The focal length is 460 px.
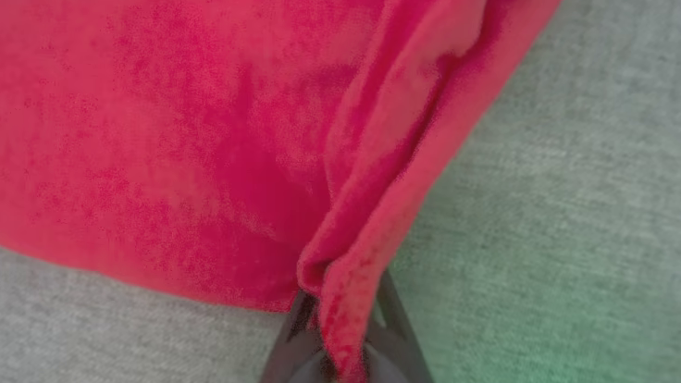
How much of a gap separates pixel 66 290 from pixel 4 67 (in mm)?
51

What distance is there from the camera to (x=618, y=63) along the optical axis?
8.9 cm

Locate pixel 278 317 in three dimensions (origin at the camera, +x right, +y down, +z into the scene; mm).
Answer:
(-13, 26, 92)

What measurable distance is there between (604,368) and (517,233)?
31mm

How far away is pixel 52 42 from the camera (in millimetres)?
95

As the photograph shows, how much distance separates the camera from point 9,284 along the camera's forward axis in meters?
0.103

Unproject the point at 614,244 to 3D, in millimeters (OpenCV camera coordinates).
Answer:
(53, 10, 88)

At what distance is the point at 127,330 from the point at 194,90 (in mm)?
55

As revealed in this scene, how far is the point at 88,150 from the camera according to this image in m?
0.095

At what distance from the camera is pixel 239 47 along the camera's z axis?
90 mm

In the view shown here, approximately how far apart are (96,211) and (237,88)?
0.132 feet

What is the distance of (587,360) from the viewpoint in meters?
0.089

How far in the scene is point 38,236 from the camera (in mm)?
98

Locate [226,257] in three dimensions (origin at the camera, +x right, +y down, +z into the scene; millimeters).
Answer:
(-23, 13, 92)

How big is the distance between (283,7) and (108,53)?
1.51 inches

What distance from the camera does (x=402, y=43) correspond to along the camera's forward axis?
83 millimetres

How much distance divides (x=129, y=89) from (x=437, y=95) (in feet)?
0.205

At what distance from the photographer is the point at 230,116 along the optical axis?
0.091m
